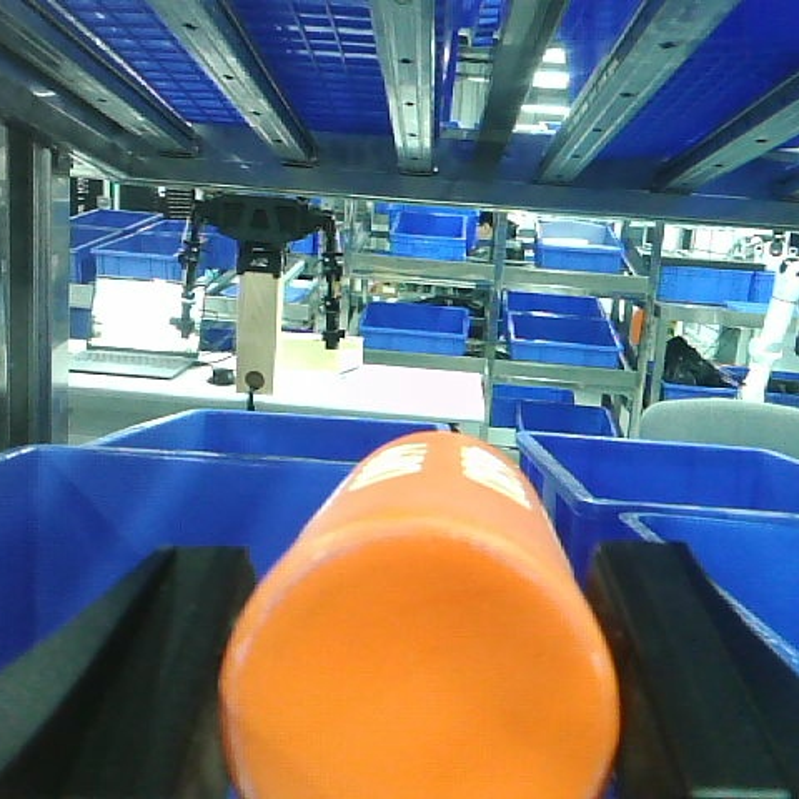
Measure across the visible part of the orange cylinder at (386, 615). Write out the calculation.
Real size ≈ 4.2 cm
Edge pixels: (240, 615), (593, 615)
Size in the image = 593 - 240 = 353 px
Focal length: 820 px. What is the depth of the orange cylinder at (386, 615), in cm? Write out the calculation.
Distance = focal length · real size / size in the image = 820 · 4.2 / 353 = 9.8 cm
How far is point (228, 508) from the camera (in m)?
0.639
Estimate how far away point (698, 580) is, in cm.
10.9
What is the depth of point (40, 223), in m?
0.860
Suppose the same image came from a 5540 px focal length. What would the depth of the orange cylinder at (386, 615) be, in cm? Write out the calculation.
Distance = focal length · real size / size in the image = 5540 · 4.2 / 353 = 65.9 cm
